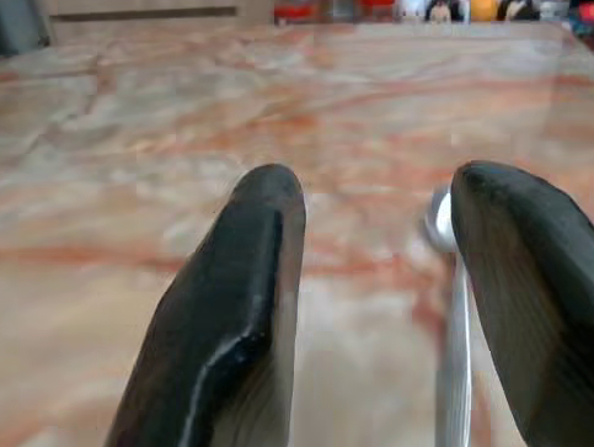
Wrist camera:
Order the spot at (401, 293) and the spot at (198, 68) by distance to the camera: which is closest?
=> the spot at (401, 293)
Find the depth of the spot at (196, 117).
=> ~0.468m
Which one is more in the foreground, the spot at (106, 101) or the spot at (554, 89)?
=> the spot at (554, 89)
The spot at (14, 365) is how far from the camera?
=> ~0.209m
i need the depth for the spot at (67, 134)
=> ~0.457m
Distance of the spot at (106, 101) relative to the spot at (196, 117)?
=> ~0.131m
